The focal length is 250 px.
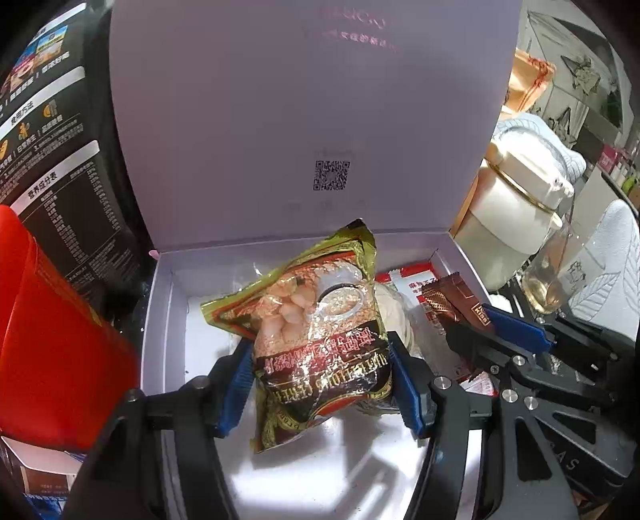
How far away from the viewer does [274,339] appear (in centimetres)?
8.5

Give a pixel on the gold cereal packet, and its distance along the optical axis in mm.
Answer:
[316, 332], 88 mm

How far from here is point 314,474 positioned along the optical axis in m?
0.115

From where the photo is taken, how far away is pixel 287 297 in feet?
0.303

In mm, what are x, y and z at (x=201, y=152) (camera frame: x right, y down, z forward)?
(-57, -57, 99)

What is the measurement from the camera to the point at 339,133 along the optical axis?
10.8 centimetres

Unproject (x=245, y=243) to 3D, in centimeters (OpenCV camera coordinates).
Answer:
(-4.6, -1.7, 15.0)

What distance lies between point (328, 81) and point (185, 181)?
0.086 metres

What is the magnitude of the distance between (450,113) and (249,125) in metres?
0.110

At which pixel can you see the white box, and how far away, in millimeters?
(160, 320), 122 millimeters

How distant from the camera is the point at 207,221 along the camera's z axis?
13.0 centimetres

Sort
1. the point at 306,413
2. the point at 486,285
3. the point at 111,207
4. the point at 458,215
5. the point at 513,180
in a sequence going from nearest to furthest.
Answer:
the point at 306,413
the point at 111,207
the point at 513,180
the point at 458,215
the point at 486,285

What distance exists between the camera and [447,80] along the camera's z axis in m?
0.088

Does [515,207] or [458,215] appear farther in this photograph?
[458,215]

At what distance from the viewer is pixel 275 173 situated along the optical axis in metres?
0.119

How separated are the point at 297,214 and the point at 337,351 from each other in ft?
0.284

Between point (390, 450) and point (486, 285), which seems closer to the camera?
point (390, 450)

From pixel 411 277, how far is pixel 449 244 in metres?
0.043

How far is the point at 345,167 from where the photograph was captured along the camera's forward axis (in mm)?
124
